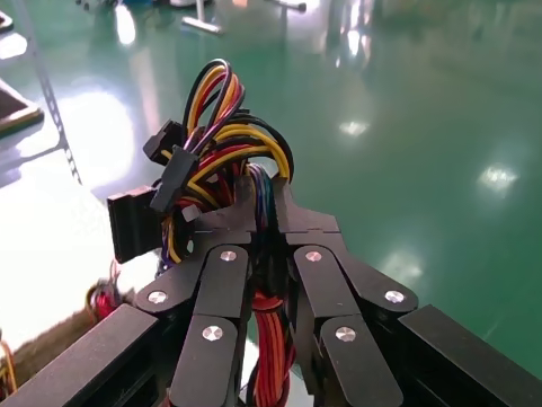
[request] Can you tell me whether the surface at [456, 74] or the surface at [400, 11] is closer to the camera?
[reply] Going with the surface at [456, 74].
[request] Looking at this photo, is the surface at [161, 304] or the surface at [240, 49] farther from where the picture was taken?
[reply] The surface at [240, 49].
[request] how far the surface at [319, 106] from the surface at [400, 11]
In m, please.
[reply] About 1.66 m.
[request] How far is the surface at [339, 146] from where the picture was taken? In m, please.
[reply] Approximately 2.45 m.
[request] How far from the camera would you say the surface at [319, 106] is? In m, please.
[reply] 2.76 m from the camera.
